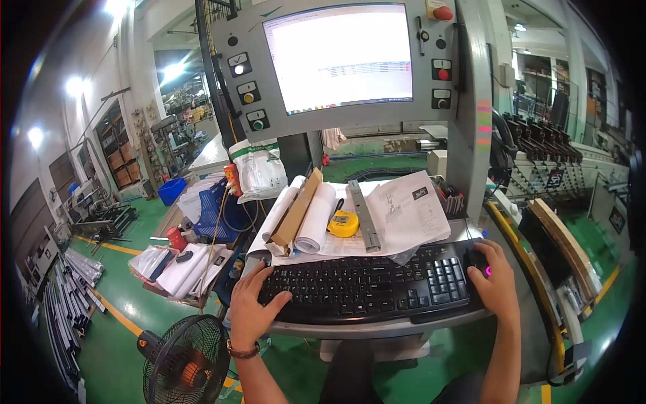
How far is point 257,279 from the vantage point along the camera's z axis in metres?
0.371

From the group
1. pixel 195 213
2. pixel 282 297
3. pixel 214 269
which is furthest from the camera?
pixel 195 213

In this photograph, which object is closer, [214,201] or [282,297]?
[282,297]

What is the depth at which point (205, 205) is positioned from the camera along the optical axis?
924 millimetres

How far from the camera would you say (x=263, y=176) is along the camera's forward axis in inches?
31.57

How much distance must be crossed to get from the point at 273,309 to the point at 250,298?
4.7 cm

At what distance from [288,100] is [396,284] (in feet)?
1.653

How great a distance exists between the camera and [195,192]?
0.904m

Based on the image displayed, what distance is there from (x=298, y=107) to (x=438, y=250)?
487mm

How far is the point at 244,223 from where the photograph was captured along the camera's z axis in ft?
4.415

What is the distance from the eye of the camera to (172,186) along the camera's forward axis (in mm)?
3914

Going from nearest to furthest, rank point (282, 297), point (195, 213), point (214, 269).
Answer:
point (282, 297), point (214, 269), point (195, 213)

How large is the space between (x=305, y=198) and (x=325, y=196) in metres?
0.055

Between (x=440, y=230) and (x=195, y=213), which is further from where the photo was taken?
(x=195, y=213)

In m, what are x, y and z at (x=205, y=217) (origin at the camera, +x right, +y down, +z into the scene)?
(-0.666, 0.072, 0.978)

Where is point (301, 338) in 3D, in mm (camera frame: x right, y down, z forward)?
(-192, 963, 1244)

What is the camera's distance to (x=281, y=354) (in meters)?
1.096

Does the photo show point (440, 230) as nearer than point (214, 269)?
Yes

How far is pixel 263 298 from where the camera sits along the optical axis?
0.375m

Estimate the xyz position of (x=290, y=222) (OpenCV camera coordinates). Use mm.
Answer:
(-80, 40, 435)

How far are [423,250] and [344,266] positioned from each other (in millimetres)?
170

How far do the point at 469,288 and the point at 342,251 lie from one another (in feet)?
0.903

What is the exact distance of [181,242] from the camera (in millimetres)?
961
